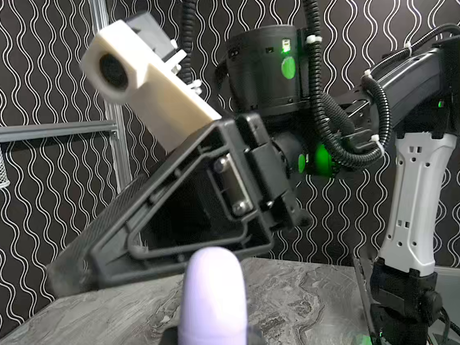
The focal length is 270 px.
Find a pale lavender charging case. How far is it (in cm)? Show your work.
Position in the image: (213, 320)
Edge pixels: (179, 332), (246, 334)
Apparent size = sqrt((246 - 179)^2 + (334 - 332)^2) = 67 px
Real size: about 1.9 cm
Depth = focal length * real size / apparent size = 270 * 1.9 / 67 = 7.7 cm
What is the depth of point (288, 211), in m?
0.14
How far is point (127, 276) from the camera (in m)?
0.10
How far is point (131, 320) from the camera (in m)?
0.59
